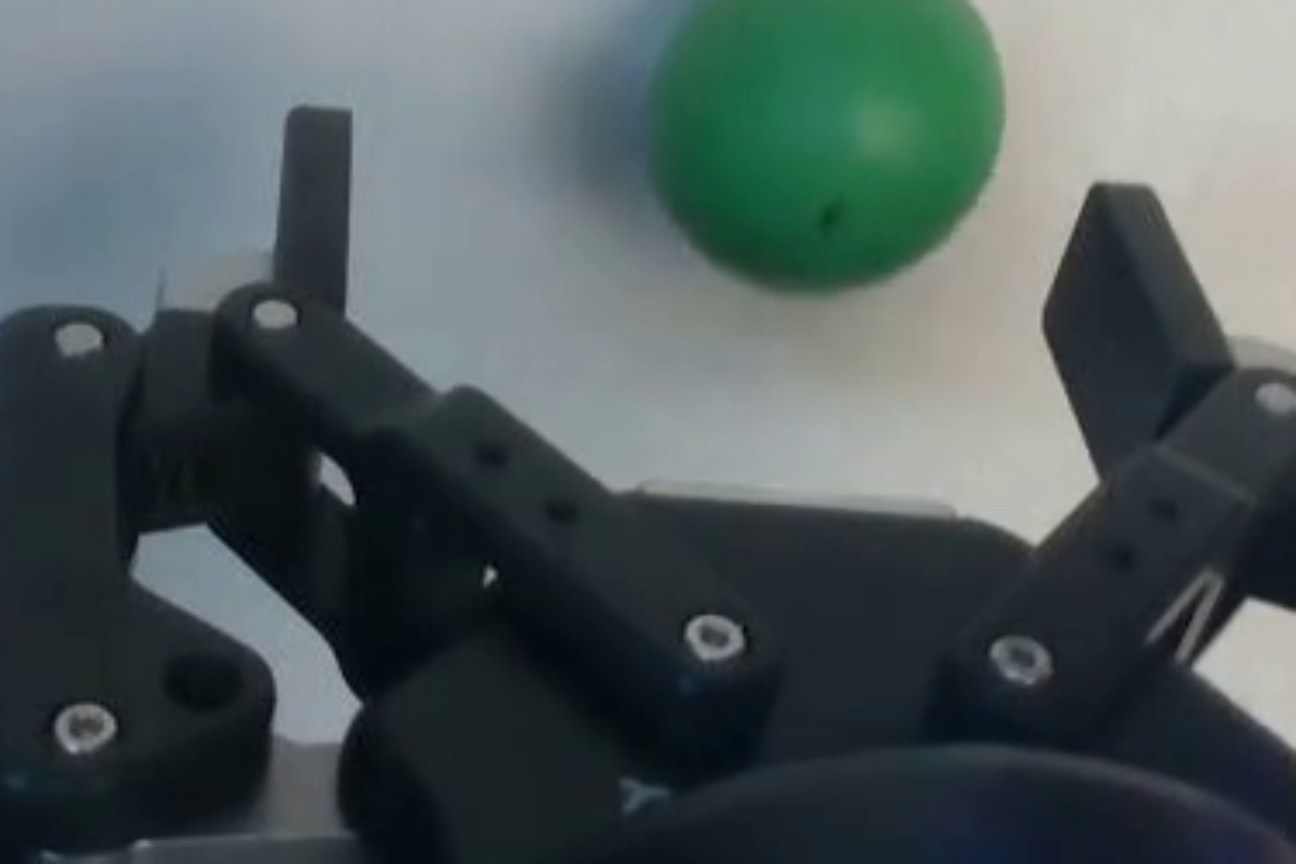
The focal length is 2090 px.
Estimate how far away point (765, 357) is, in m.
0.315
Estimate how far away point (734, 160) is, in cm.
25.3
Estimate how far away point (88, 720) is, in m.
0.142
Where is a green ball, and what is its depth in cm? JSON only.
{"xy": [834, 88], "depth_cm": 24.6}
